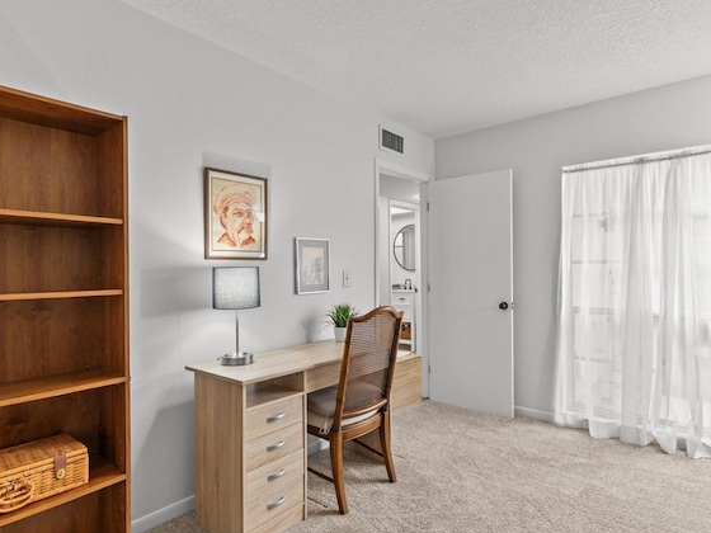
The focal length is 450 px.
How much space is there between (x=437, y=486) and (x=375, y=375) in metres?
0.77

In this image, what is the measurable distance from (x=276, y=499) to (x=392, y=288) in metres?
4.90

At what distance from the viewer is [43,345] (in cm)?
184

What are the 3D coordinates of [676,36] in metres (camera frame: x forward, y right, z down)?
(2.47, 1.80, -1.29)

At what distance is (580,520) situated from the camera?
2.25m

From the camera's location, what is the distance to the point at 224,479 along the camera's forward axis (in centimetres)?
215

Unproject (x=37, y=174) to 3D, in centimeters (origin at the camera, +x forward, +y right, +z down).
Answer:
(183, -127, -37)

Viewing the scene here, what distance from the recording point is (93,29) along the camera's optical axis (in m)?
2.11

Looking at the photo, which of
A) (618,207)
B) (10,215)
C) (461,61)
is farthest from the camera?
(618,207)

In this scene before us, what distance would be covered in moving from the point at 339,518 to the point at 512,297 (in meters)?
2.31

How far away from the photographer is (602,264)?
3.40m

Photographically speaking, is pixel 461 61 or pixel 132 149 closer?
pixel 132 149

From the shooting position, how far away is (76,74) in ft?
6.75

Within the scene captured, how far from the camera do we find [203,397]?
226 centimetres

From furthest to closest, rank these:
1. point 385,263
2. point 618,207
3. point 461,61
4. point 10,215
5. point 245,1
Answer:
point 385,263
point 618,207
point 461,61
point 245,1
point 10,215

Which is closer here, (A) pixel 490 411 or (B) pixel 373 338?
(B) pixel 373 338

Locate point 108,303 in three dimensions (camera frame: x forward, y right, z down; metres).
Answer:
(1.88, -1.02, 0.15)

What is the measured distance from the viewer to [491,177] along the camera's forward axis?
3891 mm

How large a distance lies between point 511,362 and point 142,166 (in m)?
3.13

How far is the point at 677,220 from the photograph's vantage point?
306 centimetres

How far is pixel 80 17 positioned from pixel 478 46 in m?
2.04

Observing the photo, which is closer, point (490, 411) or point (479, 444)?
point (479, 444)

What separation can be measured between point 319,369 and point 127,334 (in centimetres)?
103
